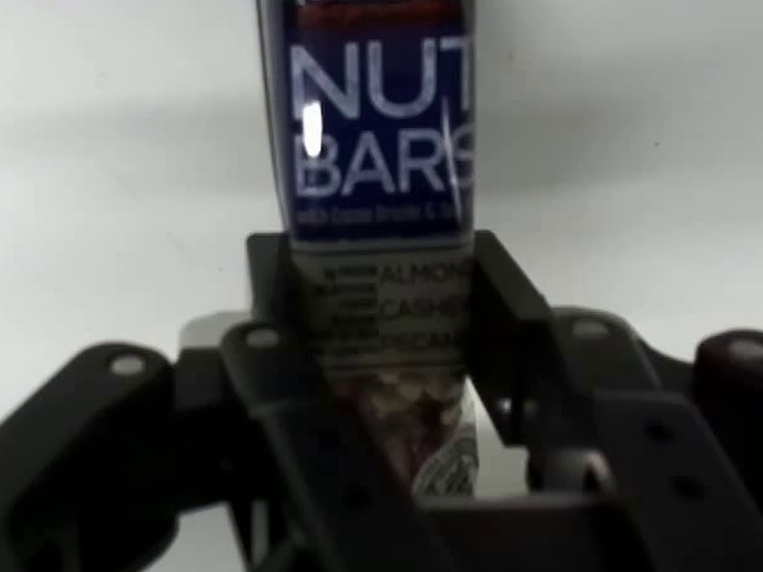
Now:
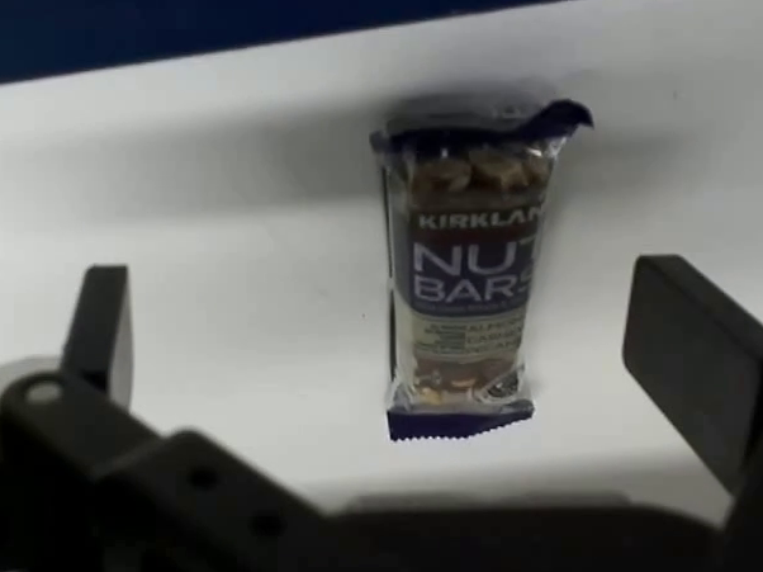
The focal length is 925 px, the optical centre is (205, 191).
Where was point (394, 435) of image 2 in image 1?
hidden
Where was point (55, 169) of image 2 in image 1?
out of view
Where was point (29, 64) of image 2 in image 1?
out of view
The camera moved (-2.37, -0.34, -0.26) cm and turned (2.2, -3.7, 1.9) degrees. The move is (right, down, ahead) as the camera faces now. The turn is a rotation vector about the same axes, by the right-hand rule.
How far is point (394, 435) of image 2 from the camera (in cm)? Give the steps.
In image 1: hidden, so can't triangulate
Depth by eye ≈ 31.4 cm
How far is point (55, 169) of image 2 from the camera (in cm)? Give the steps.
In image 1: out of view, so can't triangulate
Depth by eye ≈ 21.0 cm
